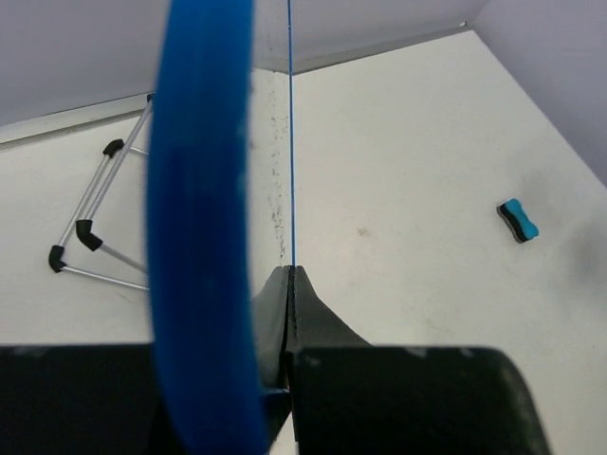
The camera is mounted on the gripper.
Please give distance of the board at (379, 190) from the surface at (558, 292). Answer in mm. Answer in a sentence. I get 346 mm.
The board at (379, 190) — depth? Answer in mm. Answer in a sentence. It's 543 mm away.
Please tell me the depth of the surface at (538, 263) as seen from the camera. Answer in mm. Tell me briefly. Estimated at 609 mm.
What's the distance to the surface at (558, 292) from the camera position? Answer in mm. Tell me briefly. 598 mm.
Seen from the camera, which is farther off, the surface at (338, 238) or the surface at (510, 148)? Answer in a sentence. The surface at (510, 148) is deeper.
In this picture, how far from the camera is the surface at (112, 223)? Answer in mm. Tell me briefly. 384 mm, roughly.
